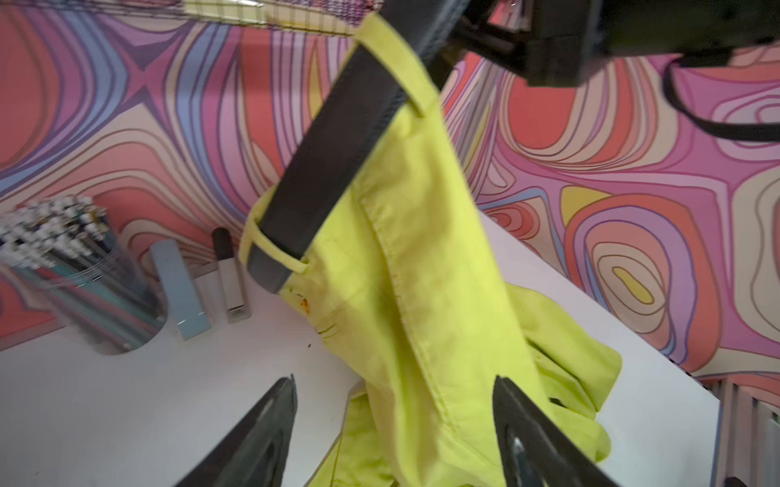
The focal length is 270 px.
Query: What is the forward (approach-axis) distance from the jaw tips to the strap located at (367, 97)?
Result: About 7.9 centimetres.
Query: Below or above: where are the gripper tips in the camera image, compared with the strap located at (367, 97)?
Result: Below.
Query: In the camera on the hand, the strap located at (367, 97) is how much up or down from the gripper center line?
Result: 8.6 centimetres up.
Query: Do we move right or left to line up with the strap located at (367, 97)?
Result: Left.
